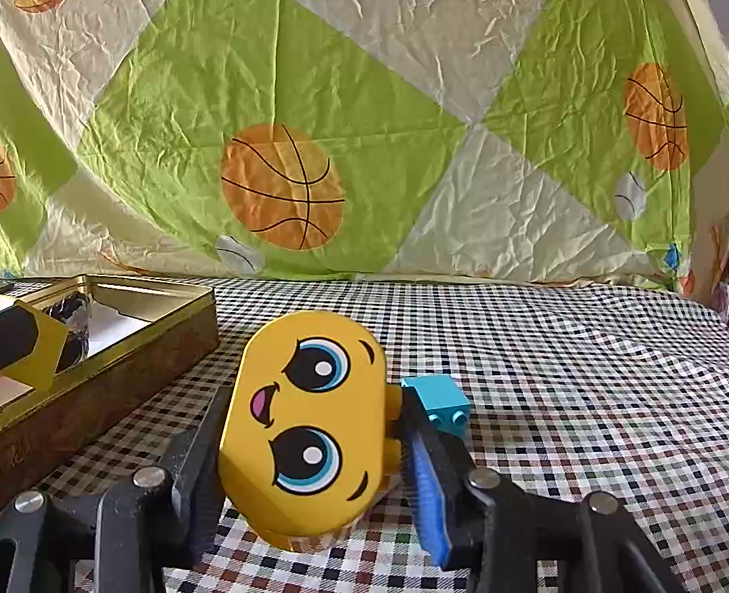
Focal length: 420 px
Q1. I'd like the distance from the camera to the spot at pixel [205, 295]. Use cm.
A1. Looks like 33.4 centimetres.

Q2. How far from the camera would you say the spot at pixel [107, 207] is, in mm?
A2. About 510 millimetres.

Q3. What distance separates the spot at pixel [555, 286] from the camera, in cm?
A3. 53.1 centimetres from the camera.

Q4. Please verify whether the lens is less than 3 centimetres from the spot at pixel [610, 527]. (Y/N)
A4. N.

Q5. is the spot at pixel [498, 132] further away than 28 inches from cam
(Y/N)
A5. N.

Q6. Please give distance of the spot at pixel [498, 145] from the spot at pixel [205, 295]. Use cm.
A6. Close to 38.6 centimetres.

